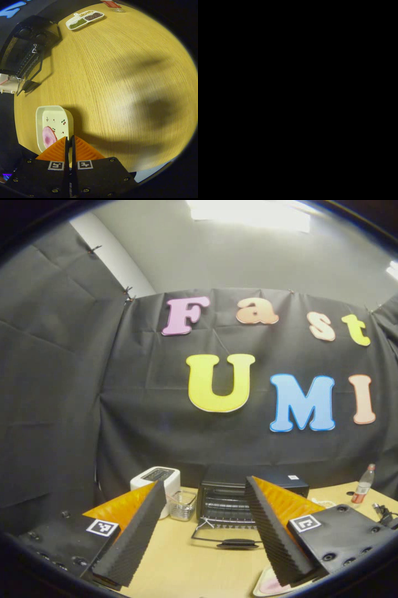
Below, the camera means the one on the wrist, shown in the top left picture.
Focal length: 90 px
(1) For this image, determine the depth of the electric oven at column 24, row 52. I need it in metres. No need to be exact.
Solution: Approximately 0.24 m.
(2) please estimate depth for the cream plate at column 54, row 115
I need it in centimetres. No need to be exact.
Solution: 18 cm from the camera.
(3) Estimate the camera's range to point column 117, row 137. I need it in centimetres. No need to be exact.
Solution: Looks like 14 cm.
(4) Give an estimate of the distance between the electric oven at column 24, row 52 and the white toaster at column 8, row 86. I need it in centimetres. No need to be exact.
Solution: 31 cm or so.
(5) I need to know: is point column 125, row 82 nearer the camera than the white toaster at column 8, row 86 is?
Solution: Yes.
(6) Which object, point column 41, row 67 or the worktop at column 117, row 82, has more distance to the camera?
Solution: Point column 41, row 67, by depth.
